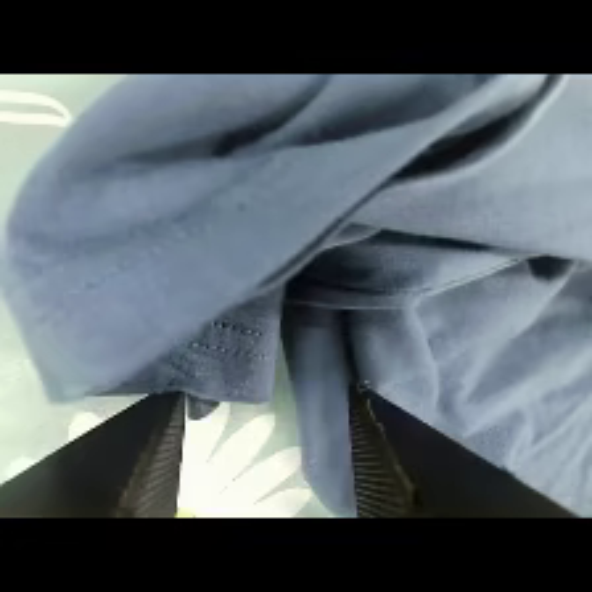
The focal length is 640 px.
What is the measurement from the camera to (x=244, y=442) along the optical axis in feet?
0.691

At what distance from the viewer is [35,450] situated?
175 mm

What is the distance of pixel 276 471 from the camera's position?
0.222 meters

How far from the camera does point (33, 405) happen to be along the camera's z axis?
0.170m

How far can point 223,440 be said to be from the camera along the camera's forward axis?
206 mm

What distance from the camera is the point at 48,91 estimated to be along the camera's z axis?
14.4 cm

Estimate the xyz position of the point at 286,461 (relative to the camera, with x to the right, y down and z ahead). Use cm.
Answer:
(0.4, 5.4, 22.3)

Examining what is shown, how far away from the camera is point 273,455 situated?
0.219 meters

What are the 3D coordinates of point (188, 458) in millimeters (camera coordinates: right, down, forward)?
(-27, 48, 201)

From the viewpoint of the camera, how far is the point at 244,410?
20.6 centimetres

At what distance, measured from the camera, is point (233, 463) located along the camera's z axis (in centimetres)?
21.1

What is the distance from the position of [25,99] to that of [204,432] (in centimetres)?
10.9

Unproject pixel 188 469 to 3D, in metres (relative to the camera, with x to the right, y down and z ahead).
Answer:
(-0.028, 0.052, 0.202)

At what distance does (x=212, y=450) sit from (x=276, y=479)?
3.1cm

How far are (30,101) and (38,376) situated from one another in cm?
6.9
